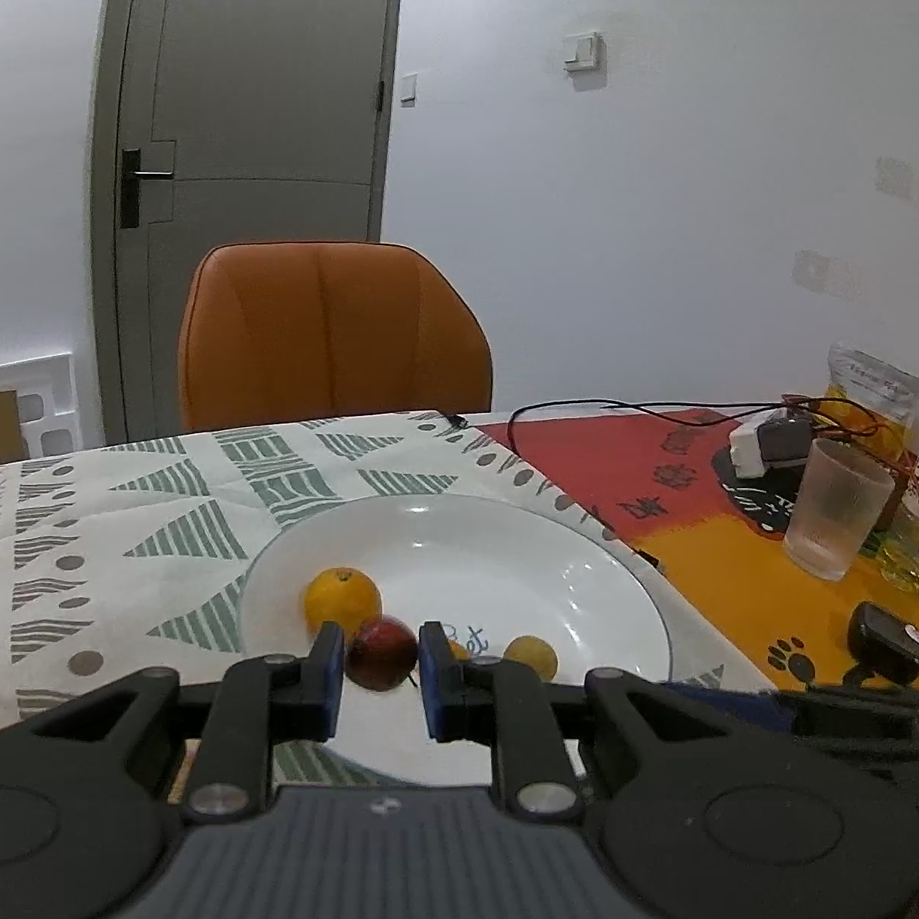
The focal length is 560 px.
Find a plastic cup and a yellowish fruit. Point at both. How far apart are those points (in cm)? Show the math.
Plastic cup: at (846, 486), depth ≈ 32.9 cm
Yellowish fruit: at (344, 595), depth ≈ 26.0 cm
Difference in the image plane ≈ 38.7 cm
Depth difference = 32.9 - 26.0 = 6.9 cm
Distance = sqrt(difference in the image plane^2 + depth difference^2) = sqrt(38.7^2 + 6.9^2) = 39.3 cm
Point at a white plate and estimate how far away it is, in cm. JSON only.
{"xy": [486, 568], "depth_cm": 32.3}
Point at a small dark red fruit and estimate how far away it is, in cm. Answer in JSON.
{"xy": [382, 653], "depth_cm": 13.4}
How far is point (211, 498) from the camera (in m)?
0.384
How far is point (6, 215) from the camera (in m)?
1.116
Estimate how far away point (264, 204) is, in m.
1.449
